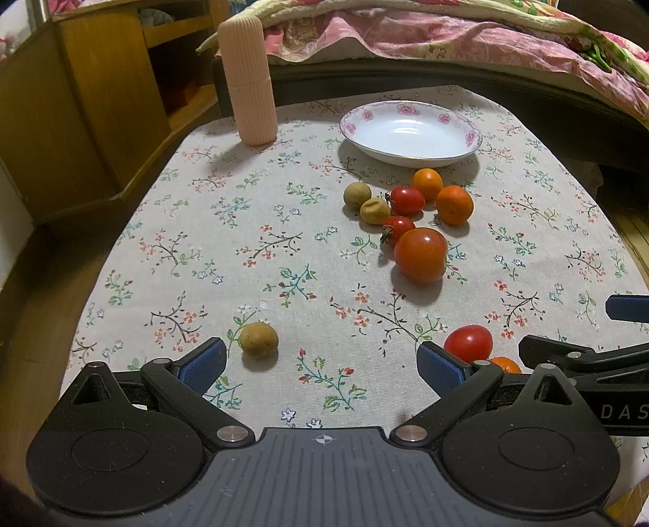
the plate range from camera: 32.5 centimetres
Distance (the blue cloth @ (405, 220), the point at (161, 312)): not visible
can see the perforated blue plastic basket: N
